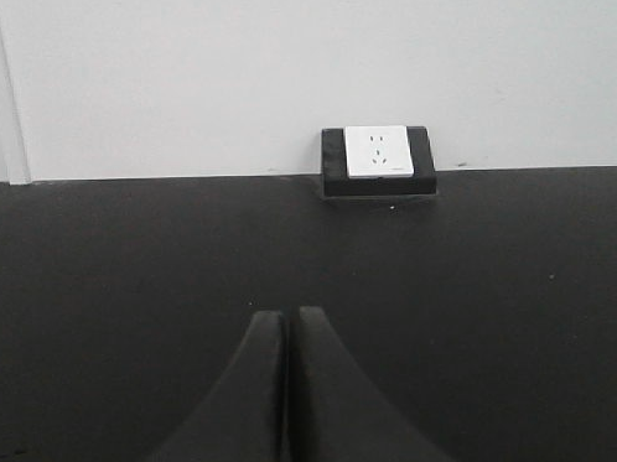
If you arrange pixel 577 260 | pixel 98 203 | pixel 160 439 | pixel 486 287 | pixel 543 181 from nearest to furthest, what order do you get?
pixel 160 439
pixel 486 287
pixel 577 260
pixel 98 203
pixel 543 181

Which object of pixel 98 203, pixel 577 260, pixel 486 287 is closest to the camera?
pixel 486 287

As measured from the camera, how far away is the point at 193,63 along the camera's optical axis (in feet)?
2.644

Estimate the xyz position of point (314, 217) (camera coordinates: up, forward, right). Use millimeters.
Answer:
(17, 744, 7)

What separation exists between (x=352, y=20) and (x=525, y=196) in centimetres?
31.8

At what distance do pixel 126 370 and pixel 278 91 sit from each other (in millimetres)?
470

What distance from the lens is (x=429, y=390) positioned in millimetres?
461

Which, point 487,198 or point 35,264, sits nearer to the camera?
point 35,264

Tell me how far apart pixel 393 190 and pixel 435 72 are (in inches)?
6.90

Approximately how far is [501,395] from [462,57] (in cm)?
50.7

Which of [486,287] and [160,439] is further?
[486,287]

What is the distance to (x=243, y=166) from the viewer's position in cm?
87.3

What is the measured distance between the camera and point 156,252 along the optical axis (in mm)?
666

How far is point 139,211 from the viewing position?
766 millimetres

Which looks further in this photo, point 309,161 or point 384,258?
point 309,161

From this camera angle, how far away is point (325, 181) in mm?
795

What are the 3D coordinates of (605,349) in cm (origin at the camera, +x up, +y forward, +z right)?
(-9.4, 50.4, 23.5)

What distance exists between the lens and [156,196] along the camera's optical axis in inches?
32.02

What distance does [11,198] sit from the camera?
0.810 m

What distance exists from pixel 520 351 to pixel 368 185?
340mm

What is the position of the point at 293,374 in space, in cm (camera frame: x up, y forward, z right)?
(-2.5, 10.7, -0.3)

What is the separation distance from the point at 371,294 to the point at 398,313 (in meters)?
0.040

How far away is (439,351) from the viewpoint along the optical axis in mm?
504
